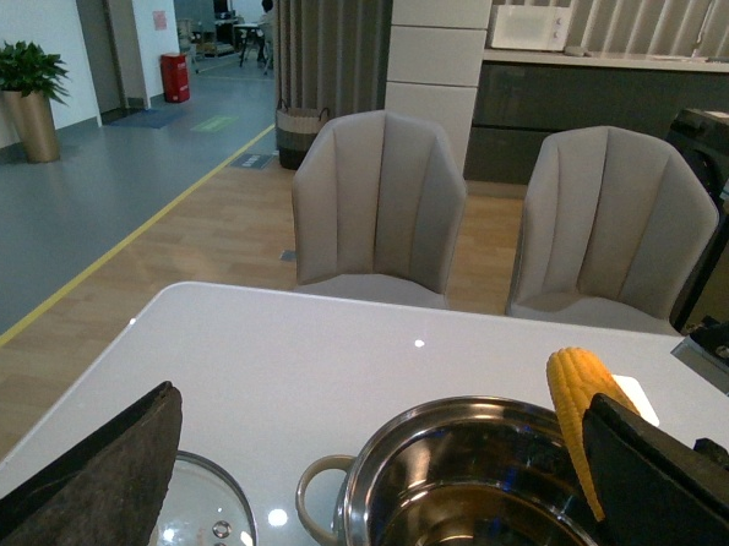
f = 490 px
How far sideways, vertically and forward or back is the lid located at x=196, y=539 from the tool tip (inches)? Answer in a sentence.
Using the gripper's own axes, the move from the fingertips to the lid located at x=196, y=539 is 5.5 inches to the left, 13.9 inches down and 8.1 inches forward.

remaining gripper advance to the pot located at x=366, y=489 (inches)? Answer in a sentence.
Ignoring sideways offset, the pot located at x=366, y=489 is ahead of the fingertips along the tool axis by 6.4 inches.

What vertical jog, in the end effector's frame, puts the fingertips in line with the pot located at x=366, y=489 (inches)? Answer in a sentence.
Looking through the wrist camera, the vertical separation between the gripper's forward line and the pot located at x=366, y=489 is 9.0 inches down.

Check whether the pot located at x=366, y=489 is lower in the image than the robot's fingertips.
Yes.

